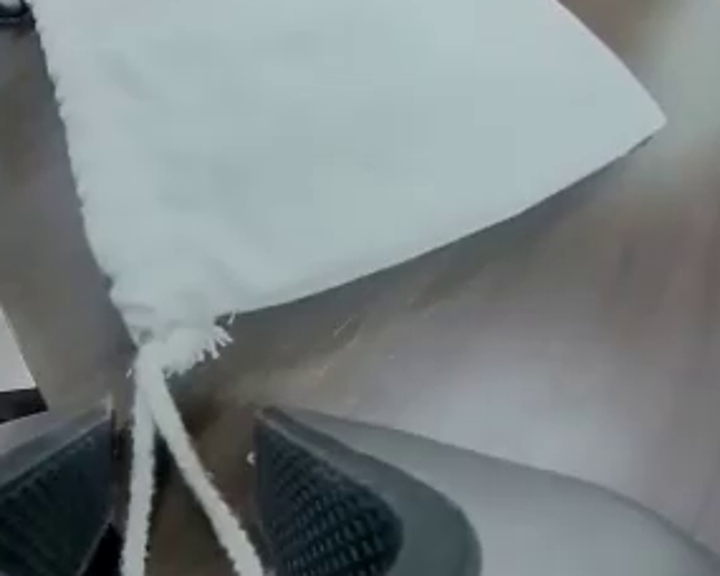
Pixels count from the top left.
Estimate depth: pixel (360, 24). Give it in centimetres. Reply in plain English. -> I'd say 16.9 centimeters.
What's the camera depth reading for the bag located at (344, 87)? Give it in centimetres. Reply in plain English. -> Its depth is about 15.5 centimeters.
How much distance separates the camera from pixel (170, 152)? Give it in centimetres. Reply in plain English. -> 12.8 centimeters, roughly.
Figure out the depth difference between pixel (529, 61) and the closer pixel (468, 327)
Give it in centimetres. Reply in plain English. -> Roughly 4.4 centimeters.
Estimate how far from the lens pixel (97, 3) is. Give it in centimetres. Reply in plain English. -> I'd estimate 13.9 centimeters.
Now find how far the bag located at (344, 87) is from pixel (97, 3). Give it in centimetres. Reply in plain English. -> I get 15.1 centimeters.
What is the depth value of pixel (473, 319)? Give it in centimetres. Reply in plain English. -> Estimated at 14.4 centimeters.
